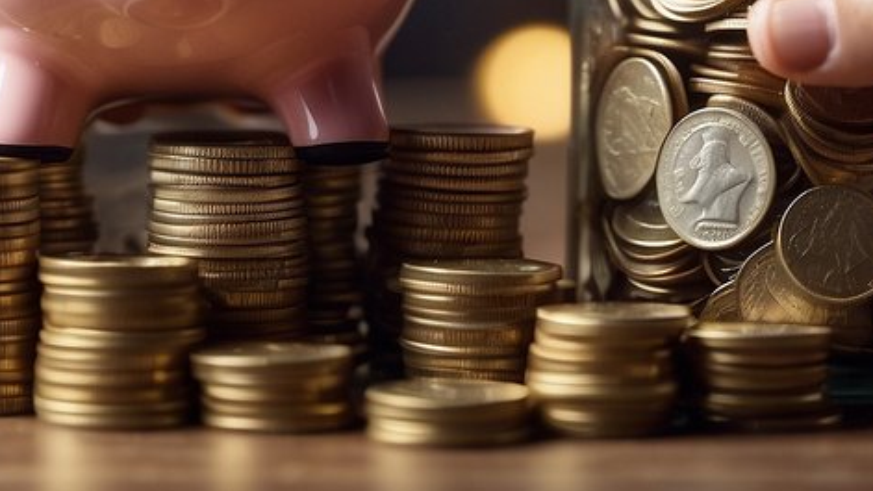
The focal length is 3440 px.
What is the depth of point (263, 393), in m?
0.525
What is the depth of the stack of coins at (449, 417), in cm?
51.6
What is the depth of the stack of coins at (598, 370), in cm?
52.3
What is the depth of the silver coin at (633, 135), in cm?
55.3
